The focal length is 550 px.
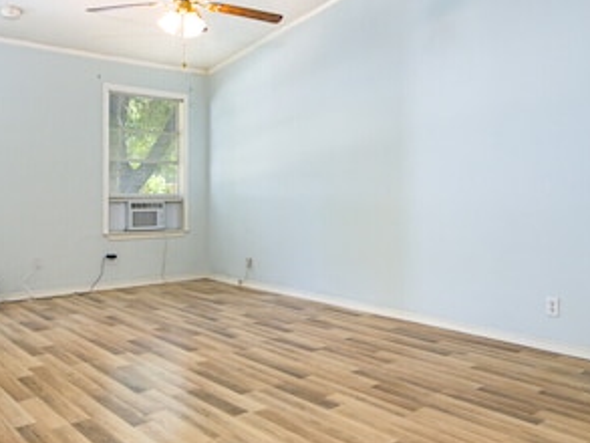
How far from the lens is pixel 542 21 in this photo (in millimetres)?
3642

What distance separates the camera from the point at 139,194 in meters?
6.76

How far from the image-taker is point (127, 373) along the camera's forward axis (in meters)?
3.52

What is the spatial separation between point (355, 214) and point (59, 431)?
126 inches

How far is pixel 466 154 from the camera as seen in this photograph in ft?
13.7

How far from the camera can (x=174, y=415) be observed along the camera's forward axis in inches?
112

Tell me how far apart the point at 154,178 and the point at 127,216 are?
601 millimetres

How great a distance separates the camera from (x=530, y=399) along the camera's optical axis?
294 cm

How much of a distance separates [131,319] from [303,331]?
1590 mm

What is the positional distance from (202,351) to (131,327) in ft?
3.34

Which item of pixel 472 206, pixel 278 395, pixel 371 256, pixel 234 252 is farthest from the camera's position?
pixel 234 252

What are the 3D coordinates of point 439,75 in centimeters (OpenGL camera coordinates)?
(118, 120, -434)

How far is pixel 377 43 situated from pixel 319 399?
126 inches

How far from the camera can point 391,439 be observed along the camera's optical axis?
8.28 ft

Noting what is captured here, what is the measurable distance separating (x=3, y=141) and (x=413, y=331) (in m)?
4.50

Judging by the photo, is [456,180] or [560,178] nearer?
[560,178]

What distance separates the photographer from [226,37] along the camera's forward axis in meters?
6.06

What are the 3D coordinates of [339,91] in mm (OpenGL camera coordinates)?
(441, 1290, -5281)

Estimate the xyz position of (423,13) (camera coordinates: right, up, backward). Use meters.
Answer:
(1.08, 1.75, -4.42)

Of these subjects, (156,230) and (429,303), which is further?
(156,230)

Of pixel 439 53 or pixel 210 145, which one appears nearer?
pixel 439 53

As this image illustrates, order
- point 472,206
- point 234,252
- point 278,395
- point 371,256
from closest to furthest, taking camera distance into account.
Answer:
point 278,395
point 472,206
point 371,256
point 234,252

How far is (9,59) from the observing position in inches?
224
